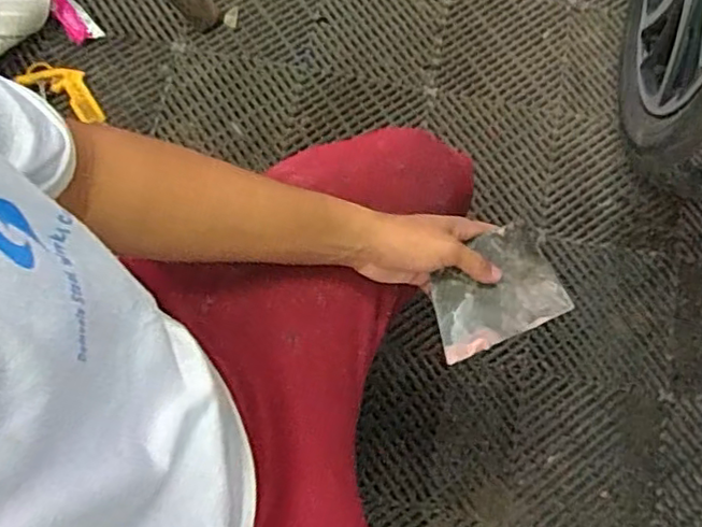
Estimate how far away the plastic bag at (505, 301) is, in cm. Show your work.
Opposite edges: (436, 318), (552, 265)
Real size ≈ 12.0 cm
Apparent size = √((552 − 436)² + (318 − 265)²) = 128 px
Focal length ≈ 670 px
Distance from the camera = focal length × real size ÷ apparent size = 670 × 12.0 ÷ 128 = 62.8 cm
